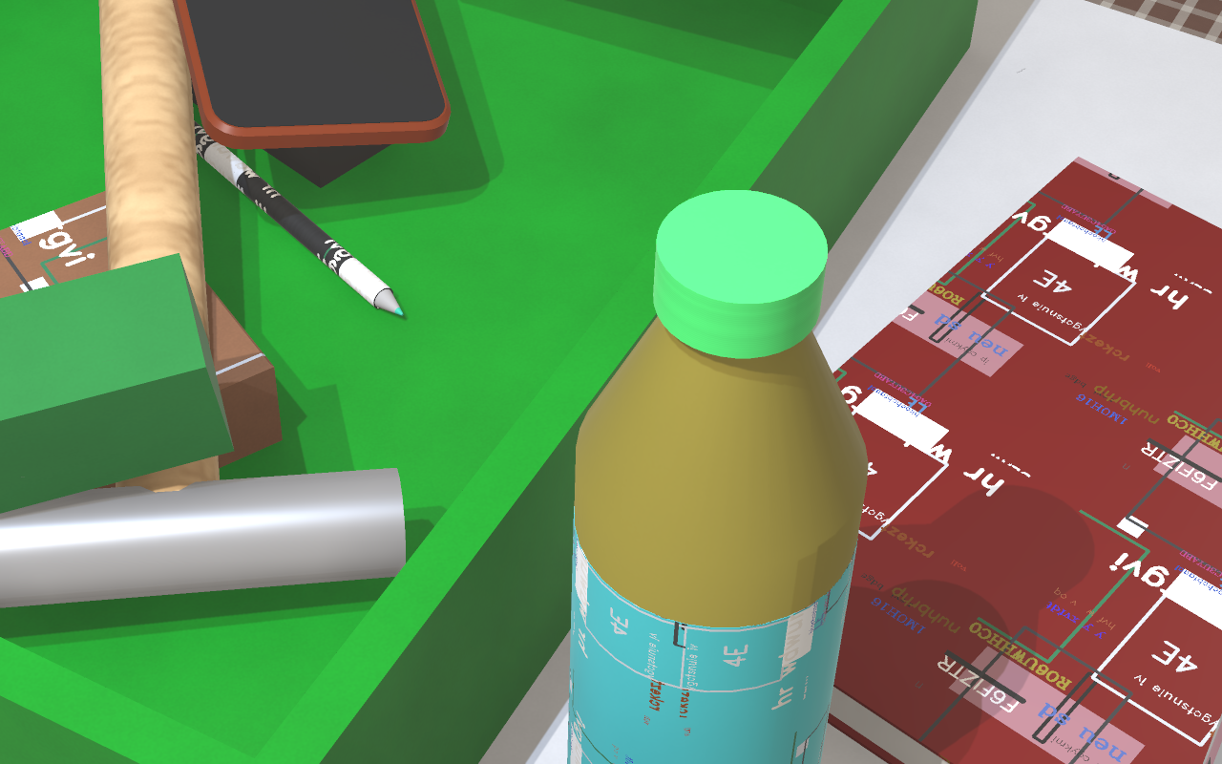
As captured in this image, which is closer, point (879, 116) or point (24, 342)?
point (24, 342)

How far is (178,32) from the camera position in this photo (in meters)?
0.63

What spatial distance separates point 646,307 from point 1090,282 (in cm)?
16.2

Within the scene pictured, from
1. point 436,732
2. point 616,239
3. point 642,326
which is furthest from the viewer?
point 616,239

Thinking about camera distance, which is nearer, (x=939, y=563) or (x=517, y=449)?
(x=517, y=449)

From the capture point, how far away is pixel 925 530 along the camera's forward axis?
552 millimetres

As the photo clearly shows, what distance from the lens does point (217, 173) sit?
661mm

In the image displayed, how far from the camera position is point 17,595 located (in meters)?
0.51

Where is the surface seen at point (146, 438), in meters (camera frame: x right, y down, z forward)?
(-0.106, 0.013, 0.500)

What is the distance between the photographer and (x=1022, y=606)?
1.757 feet

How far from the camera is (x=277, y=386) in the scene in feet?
1.96

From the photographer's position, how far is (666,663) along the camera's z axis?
424 millimetres

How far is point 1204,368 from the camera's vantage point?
1.957ft

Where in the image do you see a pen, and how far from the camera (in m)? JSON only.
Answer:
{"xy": [296, 222], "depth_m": 0.637}

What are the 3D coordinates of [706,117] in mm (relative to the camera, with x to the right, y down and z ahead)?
(30, -83, 687)

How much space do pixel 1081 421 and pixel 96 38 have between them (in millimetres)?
339

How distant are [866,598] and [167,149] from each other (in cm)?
22.3

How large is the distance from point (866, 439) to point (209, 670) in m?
0.18
